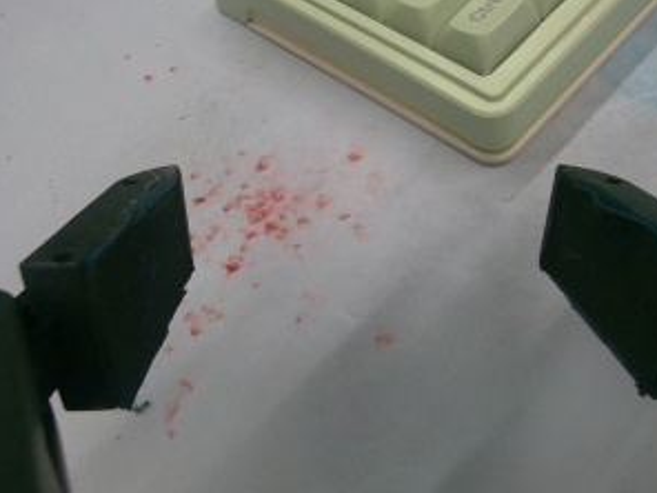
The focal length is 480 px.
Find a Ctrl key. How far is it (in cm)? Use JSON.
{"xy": [493, 23], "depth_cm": 11.9}
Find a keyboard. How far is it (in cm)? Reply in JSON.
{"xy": [467, 41], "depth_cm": 12.1}
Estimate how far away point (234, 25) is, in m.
0.202
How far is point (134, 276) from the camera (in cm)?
8.1
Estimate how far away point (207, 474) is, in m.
0.119
